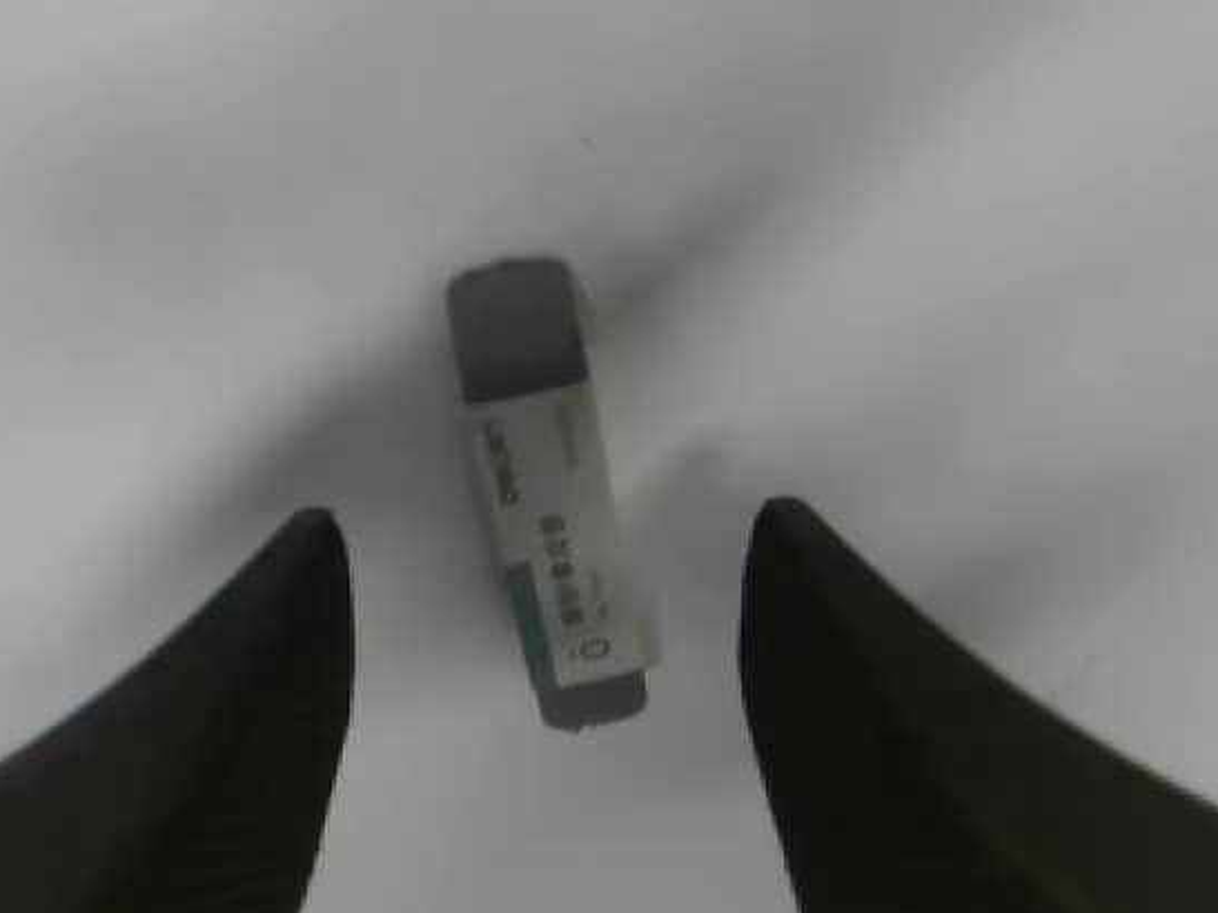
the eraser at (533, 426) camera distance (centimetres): 12.9
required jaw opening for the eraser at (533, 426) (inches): 0.6
